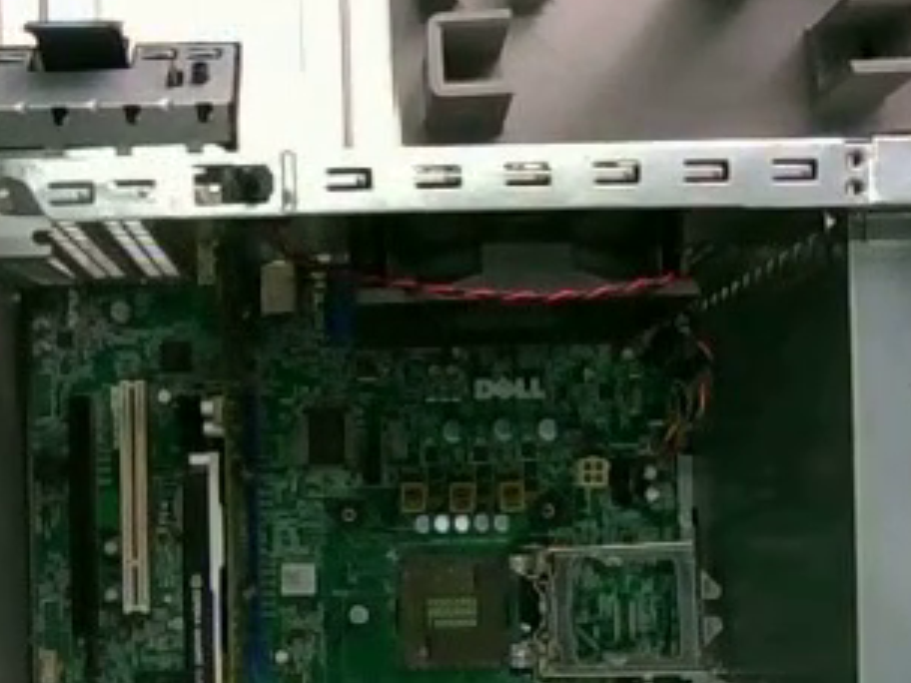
i wonder if the processor chip seen at (454, 594) is wider than 3 cm
Answer in JSON.
=> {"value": true}
The processor chip seen at (454, 594) — depth (cm)? Roughly is fine. Answer in JSON.
=> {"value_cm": 45}
